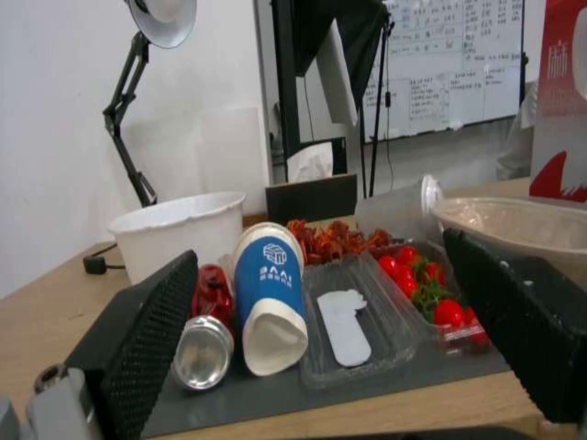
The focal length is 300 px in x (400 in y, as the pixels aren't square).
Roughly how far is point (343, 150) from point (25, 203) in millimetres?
2383

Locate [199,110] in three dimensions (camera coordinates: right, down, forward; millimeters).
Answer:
(-242, -227, 783)

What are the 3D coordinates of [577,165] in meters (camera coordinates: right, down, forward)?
(0.423, -0.066, 0.433)

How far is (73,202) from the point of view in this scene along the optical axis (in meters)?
0.797

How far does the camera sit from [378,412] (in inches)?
8.97

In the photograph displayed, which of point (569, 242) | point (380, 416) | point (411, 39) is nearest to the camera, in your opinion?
point (380, 416)

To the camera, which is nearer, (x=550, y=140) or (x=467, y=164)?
(x=550, y=140)

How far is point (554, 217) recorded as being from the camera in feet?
1.131

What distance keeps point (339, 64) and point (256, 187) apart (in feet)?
2.231

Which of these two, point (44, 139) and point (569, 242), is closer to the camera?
point (569, 242)

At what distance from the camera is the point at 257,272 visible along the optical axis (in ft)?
0.966

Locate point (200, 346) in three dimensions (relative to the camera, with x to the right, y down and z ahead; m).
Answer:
(-0.077, 0.078, 0.254)

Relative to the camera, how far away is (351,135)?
2723 millimetres

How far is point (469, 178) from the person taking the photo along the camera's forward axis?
3.007 meters

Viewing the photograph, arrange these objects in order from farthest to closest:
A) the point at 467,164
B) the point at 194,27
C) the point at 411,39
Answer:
the point at 467,164, the point at 411,39, the point at 194,27

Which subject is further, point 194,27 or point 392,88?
point 392,88

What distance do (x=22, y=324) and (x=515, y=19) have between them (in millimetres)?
3412

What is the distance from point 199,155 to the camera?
0.801 meters

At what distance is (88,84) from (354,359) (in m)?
0.828

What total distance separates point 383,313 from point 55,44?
0.894m

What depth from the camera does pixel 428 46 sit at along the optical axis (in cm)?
249.1

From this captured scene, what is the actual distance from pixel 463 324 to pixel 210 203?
0.486 meters

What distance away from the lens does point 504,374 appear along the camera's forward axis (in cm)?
24.0
